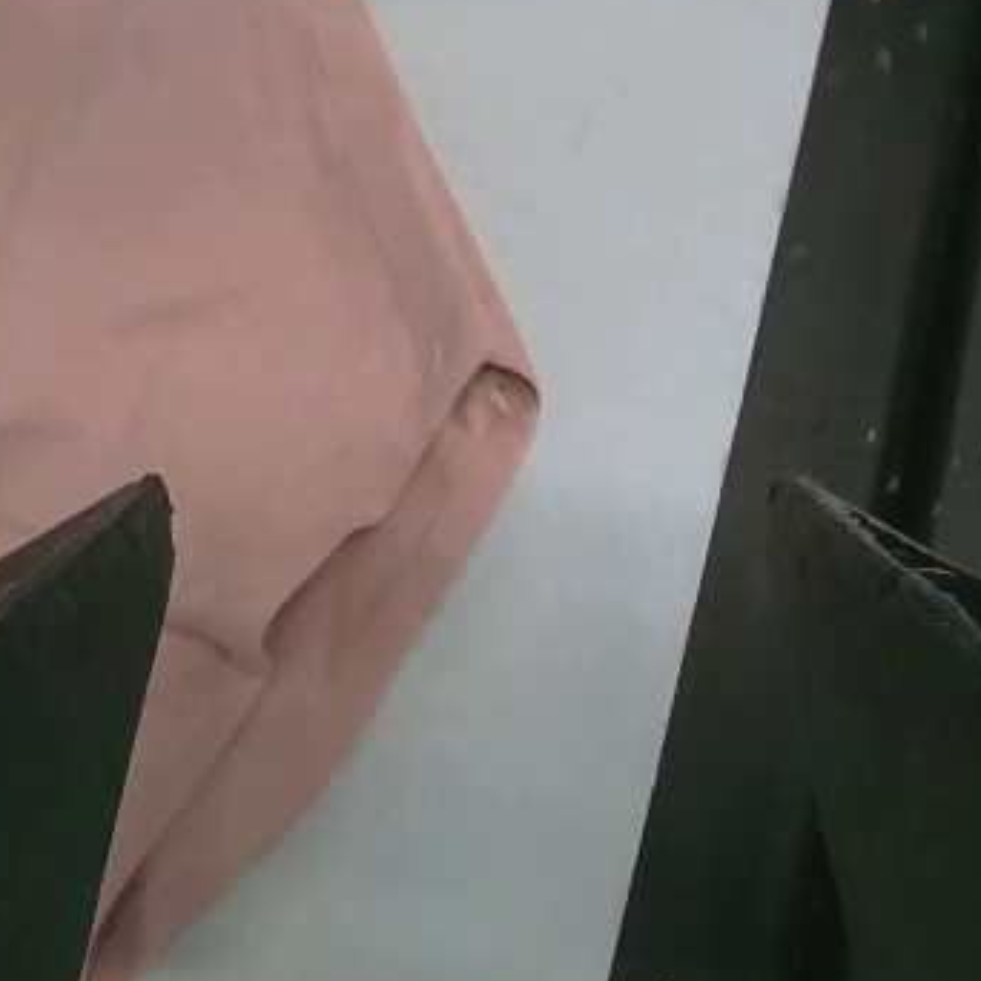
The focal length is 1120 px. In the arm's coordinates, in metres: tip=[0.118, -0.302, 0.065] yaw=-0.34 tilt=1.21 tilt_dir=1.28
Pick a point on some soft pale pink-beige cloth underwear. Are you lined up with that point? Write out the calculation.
Soft pale pink-beige cloth underwear: at (70, 207)
Where the gripper would land if it went straight down: (505, 579)
Gap right in the image: about -0.089 m
Gap up in the image: about 0.079 m
Image right, in the arm's axes = (cos(yaw), sin(yaw)) = (cos(-0.34), sin(-0.34)) = (0.943, -0.333)
Image up, in the arm's axes = (-sin(yaw), cos(yaw)) = (0.333, 0.943)
Move = gap right * image right + gap up * image up = -0.089 * (0.943, -0.333) + 0.079 * (0.333, 0.943) = (-0.058, 0.104) m
Goal = tip + move = (0.118, -0.302) + (-0.058, 0.104) = (0.060, -0.198) m
Length of the move = sqrt((-0.058)^2 + 0.104^2) = 0.119 m
Lined up (within 0.02 m)? 0.119 >= 0.02, so no
